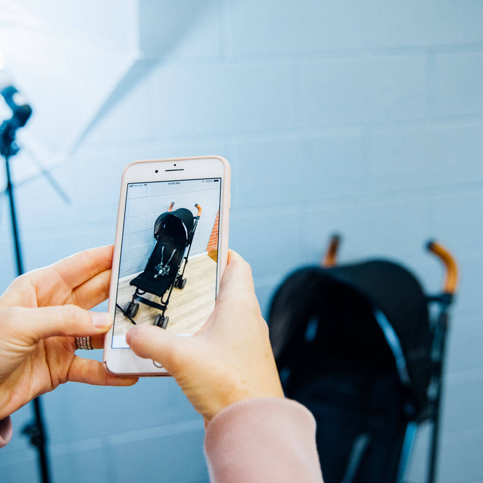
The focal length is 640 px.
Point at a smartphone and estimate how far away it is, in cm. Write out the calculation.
Pixel: (165, 251)
Edges: (132, 373), (192, 158)
Size in the image = √((192 − 132)² + (373 − 158)²) = 223 px
Actual size ≈ 15.9 cm
Depth = focal length × actual size / size in the image = 640 × 15.9 / 223 = 45.6 cm
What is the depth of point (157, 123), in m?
0.602
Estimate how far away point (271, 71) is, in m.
0.616
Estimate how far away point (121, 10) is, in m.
0.571
